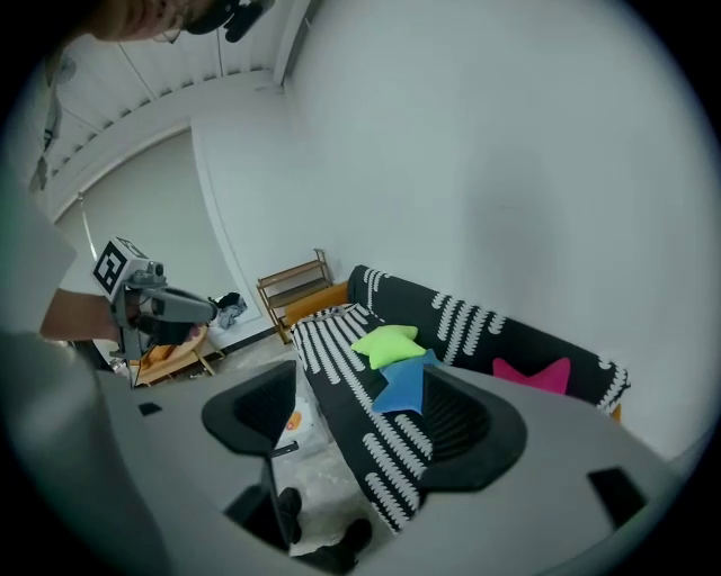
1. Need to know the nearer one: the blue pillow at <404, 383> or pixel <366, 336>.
blue pillow at <404, 383>
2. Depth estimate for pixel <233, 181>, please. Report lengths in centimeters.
131.2
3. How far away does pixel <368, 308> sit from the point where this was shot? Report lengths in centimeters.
124.7
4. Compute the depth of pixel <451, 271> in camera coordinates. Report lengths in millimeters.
660
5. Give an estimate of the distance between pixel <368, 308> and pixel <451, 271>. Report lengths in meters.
0.701
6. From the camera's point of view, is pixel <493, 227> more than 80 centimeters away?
no
